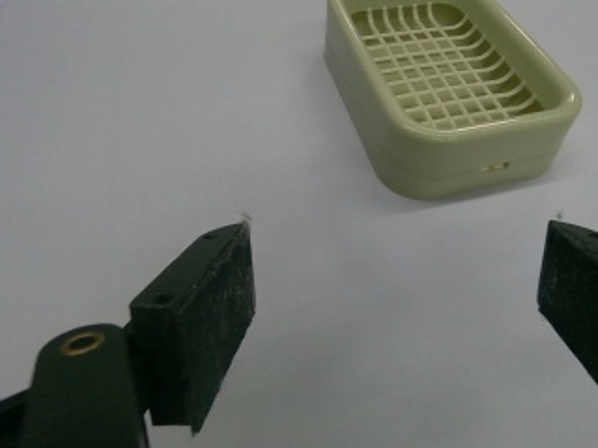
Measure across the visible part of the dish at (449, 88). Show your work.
Physical size ≈ 10.3 cm
Edge pixels: (342, 99), (582, 99)
Apparent size = 582 - 342 = 240 px
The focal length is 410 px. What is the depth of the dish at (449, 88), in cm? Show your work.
Distance = focal length * physical size / apparent size = 410 * 10.3 / 240 = 17.6 cm
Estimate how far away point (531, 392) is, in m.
0.13
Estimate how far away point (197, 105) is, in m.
0.19
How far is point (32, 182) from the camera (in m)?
0.16
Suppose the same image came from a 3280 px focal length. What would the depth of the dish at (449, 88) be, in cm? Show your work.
Distance = focal length * physical size / apparent size = 3280 * 10.3 / 240 = 140.8 cm
